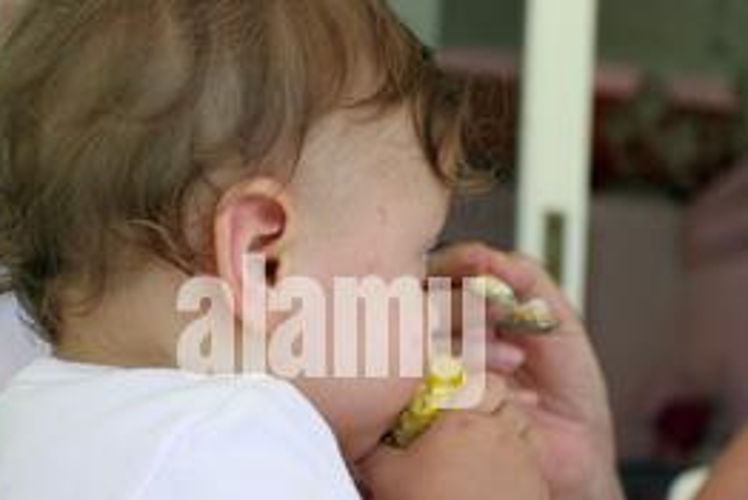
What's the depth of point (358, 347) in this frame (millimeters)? 700
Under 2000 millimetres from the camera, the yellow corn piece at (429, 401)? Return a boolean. True
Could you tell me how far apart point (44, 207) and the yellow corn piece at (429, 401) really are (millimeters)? 167
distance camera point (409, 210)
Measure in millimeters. 704
